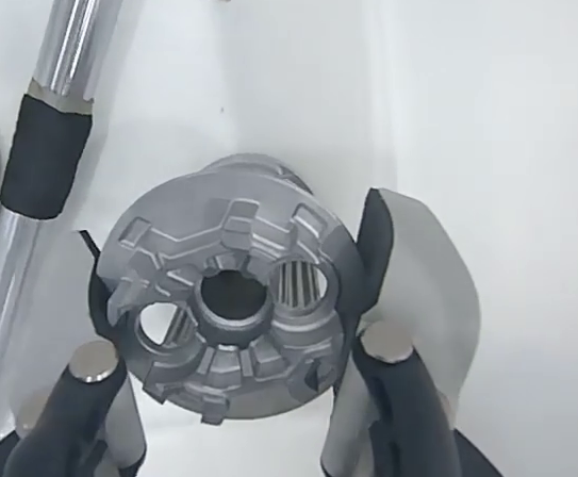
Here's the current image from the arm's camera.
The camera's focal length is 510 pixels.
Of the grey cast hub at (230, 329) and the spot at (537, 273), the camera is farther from the spot at (537, 273).
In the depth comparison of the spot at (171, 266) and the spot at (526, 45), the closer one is the spot at (171, 266).
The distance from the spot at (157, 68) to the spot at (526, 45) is 102 millimeters.
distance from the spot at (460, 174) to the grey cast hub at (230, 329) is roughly 85 millimeters
